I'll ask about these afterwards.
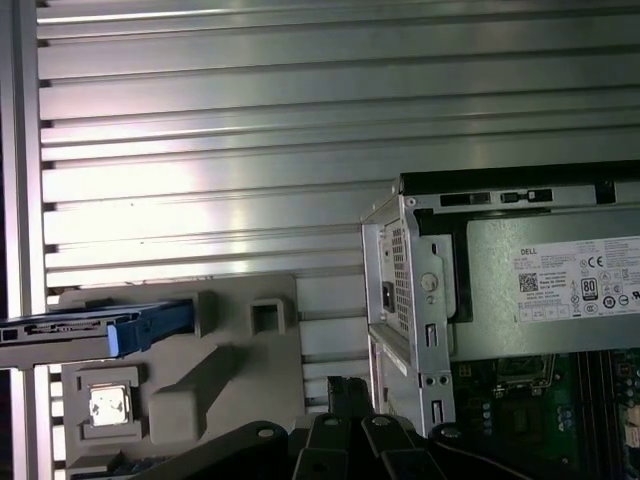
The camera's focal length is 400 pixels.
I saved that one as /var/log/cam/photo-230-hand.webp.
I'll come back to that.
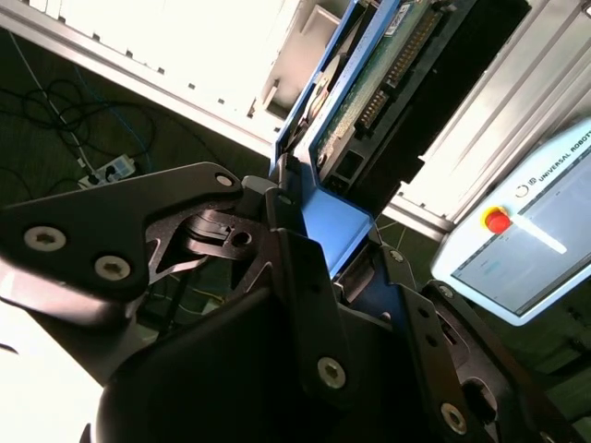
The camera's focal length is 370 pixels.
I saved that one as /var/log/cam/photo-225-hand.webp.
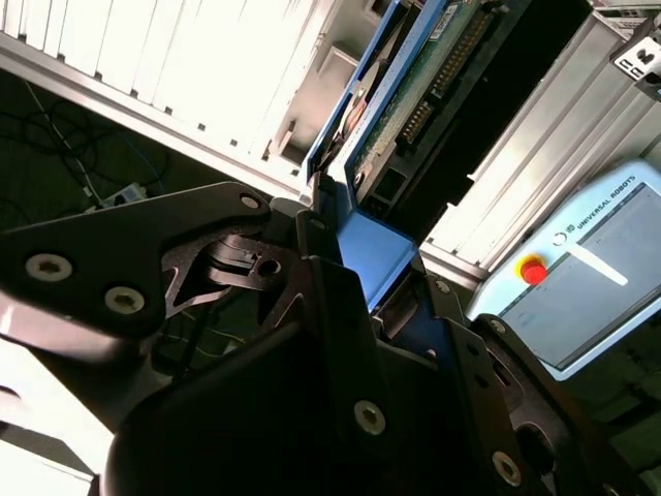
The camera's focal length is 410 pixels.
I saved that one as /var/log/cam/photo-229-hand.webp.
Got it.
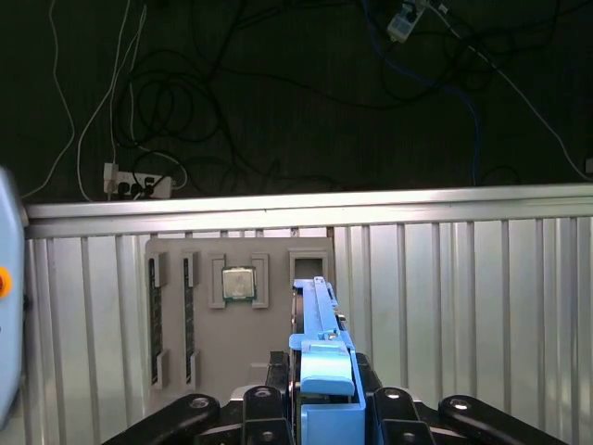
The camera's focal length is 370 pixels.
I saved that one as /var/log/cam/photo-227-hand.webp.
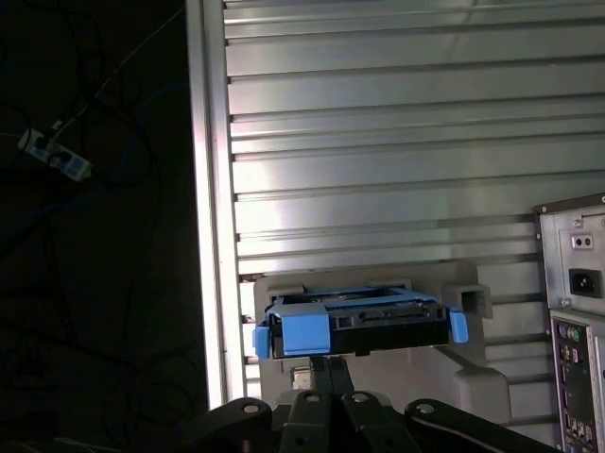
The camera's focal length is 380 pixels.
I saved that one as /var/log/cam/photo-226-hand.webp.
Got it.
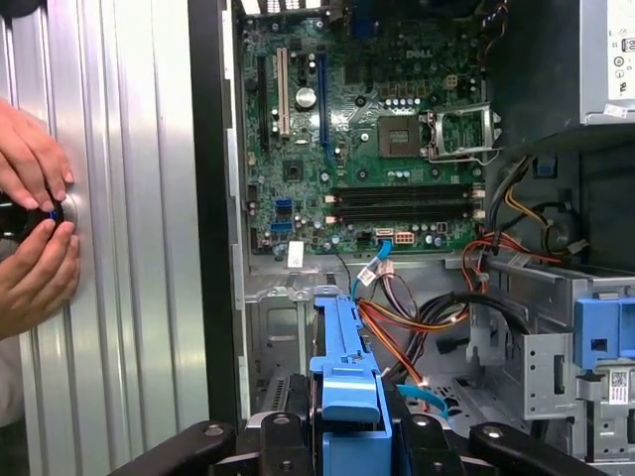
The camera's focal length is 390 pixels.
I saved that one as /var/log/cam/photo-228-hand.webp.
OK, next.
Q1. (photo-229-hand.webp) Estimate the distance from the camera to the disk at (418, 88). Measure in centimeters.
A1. about 12.4 centimetres

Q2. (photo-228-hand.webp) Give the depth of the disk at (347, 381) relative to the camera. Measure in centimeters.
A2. about 12.8 centimetres

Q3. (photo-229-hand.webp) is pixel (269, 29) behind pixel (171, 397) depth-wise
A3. yes

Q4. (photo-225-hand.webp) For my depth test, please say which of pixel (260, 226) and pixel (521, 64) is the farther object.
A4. pixel (521, 64)

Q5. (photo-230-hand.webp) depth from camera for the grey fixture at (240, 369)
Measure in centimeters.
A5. about 36.2 centimetres

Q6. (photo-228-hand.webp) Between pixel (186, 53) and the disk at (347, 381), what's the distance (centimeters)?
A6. about 40.8 centimetres

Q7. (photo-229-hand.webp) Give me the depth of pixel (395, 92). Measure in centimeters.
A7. about 14.6 centimetres

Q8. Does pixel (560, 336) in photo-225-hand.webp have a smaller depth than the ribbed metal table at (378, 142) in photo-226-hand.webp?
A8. no

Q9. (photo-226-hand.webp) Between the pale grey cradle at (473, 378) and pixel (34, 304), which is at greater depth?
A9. pixel (34, 304)

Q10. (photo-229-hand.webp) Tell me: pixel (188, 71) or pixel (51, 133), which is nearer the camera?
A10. pixel (188, 71)

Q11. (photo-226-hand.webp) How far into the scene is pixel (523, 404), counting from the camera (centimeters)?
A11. about 36.3 centimetres

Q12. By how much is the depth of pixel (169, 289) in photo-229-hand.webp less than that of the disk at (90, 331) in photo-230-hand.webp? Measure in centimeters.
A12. 12.3 centimetres

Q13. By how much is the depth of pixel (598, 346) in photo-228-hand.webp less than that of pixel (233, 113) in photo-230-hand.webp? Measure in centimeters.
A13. 11.6 centimetres

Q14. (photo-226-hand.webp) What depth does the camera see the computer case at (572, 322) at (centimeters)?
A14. about 32.8 centimetres

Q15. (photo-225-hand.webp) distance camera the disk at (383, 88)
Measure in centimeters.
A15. about 11.9 centimetres

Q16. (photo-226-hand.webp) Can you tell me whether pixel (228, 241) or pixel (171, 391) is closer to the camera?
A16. pixel (228, 241)

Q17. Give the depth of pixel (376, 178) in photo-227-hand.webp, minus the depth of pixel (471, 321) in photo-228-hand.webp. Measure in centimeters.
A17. 88.2 centimetres

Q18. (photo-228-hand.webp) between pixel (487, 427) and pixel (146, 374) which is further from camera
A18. pixel (146, 374)

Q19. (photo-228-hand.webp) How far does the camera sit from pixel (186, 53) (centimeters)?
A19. about 41.5 centimetres

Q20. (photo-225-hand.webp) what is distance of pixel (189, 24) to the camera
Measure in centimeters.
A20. about 41.8 centimetres

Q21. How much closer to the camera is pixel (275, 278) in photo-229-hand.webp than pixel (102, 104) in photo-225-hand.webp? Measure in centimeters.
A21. 117.3 centimetres

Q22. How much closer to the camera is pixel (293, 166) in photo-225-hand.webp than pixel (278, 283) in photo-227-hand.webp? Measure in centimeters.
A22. 25.2 centimetres

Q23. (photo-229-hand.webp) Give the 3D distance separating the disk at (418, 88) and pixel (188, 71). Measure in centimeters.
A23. about 38.8 centimetres

